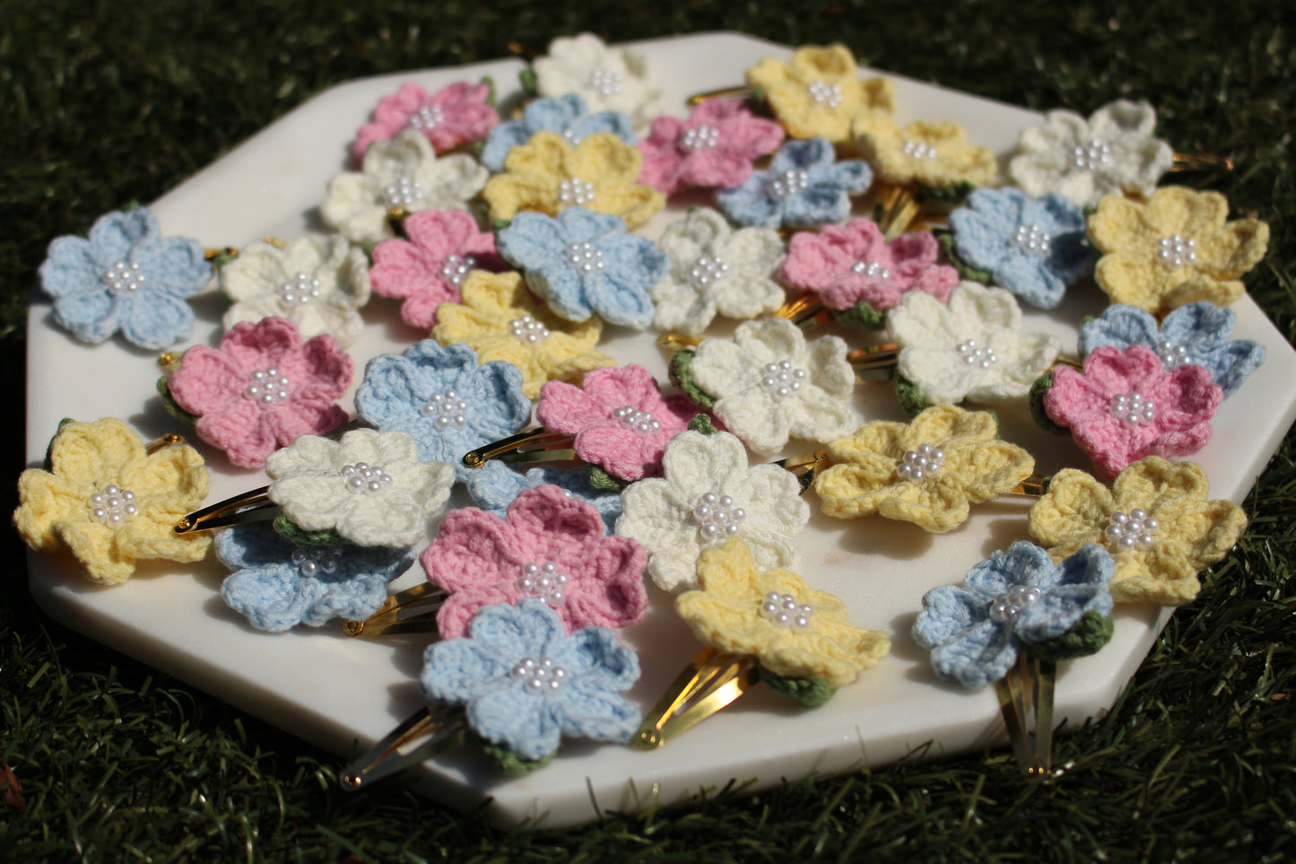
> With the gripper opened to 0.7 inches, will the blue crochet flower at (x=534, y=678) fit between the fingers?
nope
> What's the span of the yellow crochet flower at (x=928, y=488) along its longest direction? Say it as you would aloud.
two inches
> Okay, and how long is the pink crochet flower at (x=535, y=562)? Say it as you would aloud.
two inches
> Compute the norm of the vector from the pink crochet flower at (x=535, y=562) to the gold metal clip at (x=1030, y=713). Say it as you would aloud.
four inches
